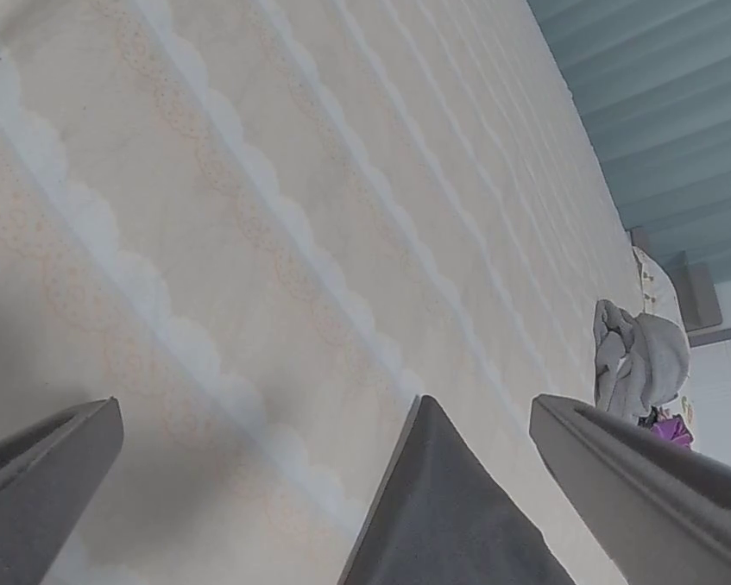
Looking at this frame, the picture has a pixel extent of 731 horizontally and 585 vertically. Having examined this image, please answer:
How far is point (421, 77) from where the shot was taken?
33.5cm

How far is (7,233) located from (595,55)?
5.481ft

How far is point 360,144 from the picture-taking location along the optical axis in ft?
0.820

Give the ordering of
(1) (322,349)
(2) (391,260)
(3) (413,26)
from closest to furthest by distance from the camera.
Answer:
(1) (322,349), (2) (391,260), (3) (413,26)

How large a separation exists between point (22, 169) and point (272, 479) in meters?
0.140

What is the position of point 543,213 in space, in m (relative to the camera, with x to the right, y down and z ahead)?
(0.226, -0.093, 0.544)

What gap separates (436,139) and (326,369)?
0.701 ft

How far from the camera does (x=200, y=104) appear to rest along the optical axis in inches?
6.48

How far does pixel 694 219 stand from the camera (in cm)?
154.9

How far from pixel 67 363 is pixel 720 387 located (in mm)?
1780

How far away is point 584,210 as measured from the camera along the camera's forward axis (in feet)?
2.620

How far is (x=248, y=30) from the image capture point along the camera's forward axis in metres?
0.191

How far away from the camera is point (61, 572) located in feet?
0.341

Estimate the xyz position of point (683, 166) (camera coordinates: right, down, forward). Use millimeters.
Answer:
(1191, -406, 1427)

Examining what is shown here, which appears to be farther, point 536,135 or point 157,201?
point 536,135

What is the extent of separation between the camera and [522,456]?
36.2 cm

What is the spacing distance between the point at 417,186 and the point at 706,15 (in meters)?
1.521

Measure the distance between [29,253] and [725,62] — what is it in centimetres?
179.4

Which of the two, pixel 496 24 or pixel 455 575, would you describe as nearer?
pixel 455 575

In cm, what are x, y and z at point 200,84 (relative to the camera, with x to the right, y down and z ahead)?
(-6.9, -8.6, 16.5)

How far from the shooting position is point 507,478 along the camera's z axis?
33.5 centimetres

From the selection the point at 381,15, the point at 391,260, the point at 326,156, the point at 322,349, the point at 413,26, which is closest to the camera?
the point at 322,349

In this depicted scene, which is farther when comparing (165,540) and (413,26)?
(413,26)
